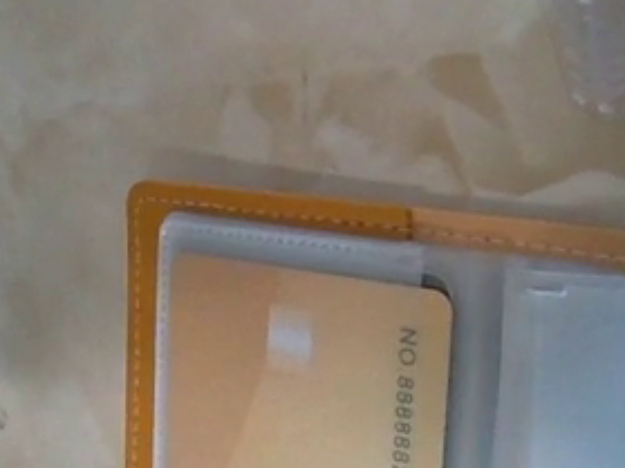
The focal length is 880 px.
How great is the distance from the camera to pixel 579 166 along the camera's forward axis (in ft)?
0.388

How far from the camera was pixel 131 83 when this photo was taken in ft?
0.572

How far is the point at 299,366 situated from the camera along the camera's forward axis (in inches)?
5.54

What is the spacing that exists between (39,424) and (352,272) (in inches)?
4.06

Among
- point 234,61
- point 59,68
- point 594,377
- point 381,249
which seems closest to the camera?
point 594,377

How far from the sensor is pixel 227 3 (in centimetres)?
15.7

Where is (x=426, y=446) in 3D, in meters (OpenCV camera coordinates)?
(0.016, 0.030, 0.126)

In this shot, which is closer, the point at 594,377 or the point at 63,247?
the point at 594,377

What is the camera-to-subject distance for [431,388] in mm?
125

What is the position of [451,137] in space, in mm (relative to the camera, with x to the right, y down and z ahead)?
(21, -14, 130)

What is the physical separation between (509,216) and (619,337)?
25 mm

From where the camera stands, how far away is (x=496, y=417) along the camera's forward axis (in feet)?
0.389

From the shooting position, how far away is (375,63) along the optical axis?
138 mm

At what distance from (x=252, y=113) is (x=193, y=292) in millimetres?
33

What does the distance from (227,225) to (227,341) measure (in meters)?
0.020

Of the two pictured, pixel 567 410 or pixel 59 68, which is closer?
pixel 567 410

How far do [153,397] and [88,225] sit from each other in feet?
0.136

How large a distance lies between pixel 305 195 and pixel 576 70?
50 millimetres

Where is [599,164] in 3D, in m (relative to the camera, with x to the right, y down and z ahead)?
(0.038, -0.009, 0.117)

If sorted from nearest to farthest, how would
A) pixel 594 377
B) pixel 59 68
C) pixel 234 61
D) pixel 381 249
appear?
pixel 594 377 < pixel 381 249 < pixel 234 61 < pixel 59 68

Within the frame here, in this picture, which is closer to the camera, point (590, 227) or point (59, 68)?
point (590, 227)

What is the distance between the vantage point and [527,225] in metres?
0.123

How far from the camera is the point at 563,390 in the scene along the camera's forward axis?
112mm
